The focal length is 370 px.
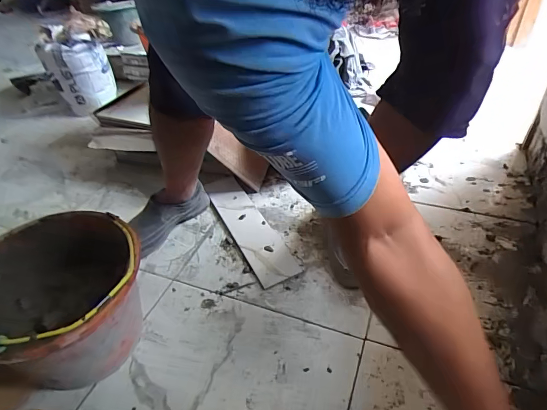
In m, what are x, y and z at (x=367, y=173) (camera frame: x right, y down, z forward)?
(0.080, -0.026, 0.312)

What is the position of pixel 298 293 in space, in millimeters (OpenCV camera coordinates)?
(49, 175, 727)

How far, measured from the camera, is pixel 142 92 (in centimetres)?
119.9

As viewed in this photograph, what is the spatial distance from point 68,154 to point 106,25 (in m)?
0.511

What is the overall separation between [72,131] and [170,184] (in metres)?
0.786

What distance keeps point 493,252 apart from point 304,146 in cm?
66.1

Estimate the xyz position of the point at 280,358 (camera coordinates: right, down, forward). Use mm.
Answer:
(11, 262, 624)

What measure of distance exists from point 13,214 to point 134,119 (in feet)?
1.453

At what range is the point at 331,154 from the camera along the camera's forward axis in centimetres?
29.8

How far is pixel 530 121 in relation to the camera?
1.039 m

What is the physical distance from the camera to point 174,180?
30.25 inches

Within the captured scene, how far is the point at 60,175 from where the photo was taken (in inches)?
43.69

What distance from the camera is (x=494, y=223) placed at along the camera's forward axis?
84.0cm

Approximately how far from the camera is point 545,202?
78.1cm

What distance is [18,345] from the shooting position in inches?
18.77

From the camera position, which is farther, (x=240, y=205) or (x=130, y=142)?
(x=130, y=142)

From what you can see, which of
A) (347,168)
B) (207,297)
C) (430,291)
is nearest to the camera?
(347,168)

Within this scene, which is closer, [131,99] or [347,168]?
[347,168]

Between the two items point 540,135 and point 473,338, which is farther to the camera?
point 540,135

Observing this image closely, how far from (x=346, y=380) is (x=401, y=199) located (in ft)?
1.229

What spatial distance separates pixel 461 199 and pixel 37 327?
3.039ft

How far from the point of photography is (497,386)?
12.72 inches

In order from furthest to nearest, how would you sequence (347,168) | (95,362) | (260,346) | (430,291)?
(260,346) > (95,362) > (430,291) > (347,168)
